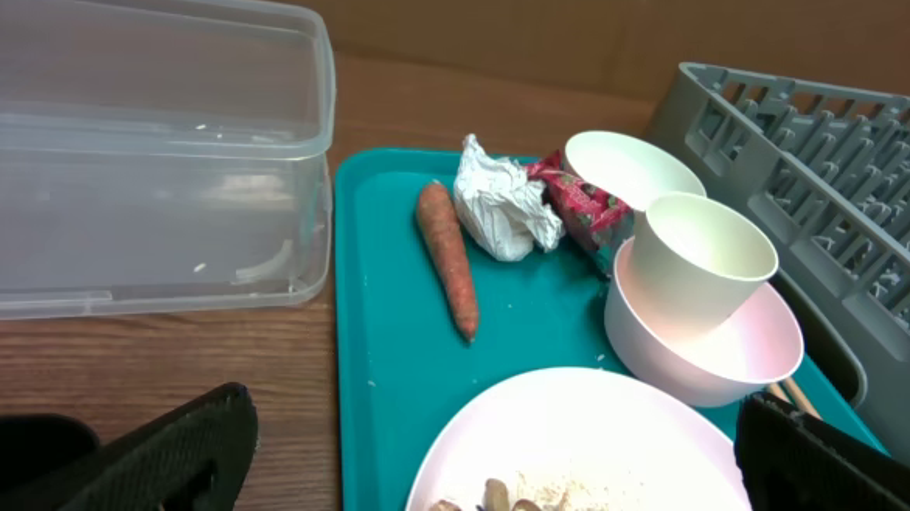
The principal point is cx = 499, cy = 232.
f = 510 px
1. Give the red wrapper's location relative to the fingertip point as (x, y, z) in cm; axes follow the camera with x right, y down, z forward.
(5.6, -5.7, 25.5)
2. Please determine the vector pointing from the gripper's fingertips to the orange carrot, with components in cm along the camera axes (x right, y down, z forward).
(-3.1, -1.8, 22.5)
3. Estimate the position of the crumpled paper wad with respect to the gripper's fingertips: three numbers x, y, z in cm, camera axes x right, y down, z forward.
(0.6, -5.5, 23.2)
